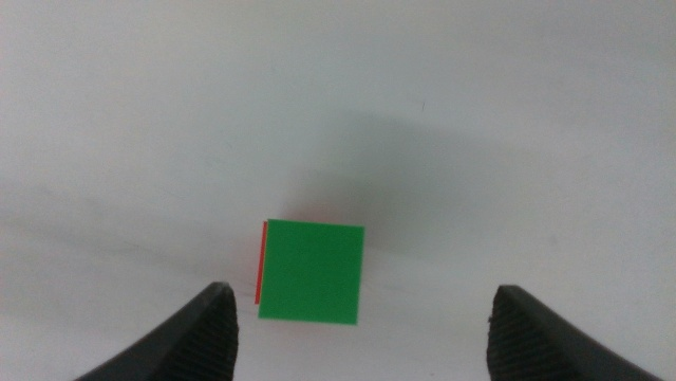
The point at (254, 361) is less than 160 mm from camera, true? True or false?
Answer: False.
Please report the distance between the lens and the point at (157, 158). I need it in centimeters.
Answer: Maybe 34.2 cm.
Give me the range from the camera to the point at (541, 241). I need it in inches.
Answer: It's 13.6 in away.
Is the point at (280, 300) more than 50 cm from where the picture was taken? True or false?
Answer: False.
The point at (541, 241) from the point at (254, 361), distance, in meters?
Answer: Estimated: 0.220 m.
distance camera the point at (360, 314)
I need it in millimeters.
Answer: Approximately 332 mm.
